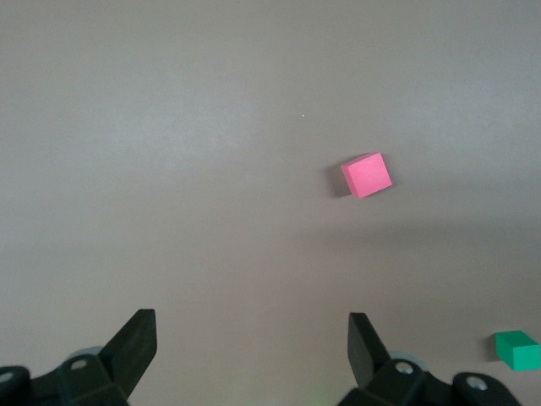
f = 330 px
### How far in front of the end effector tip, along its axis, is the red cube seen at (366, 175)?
Roughly 39.1 centimetres.

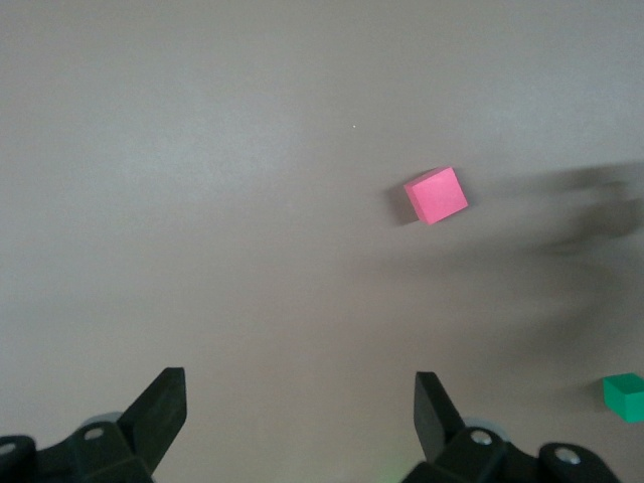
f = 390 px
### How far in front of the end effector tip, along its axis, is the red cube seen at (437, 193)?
Roughly 37.3 centimetres.

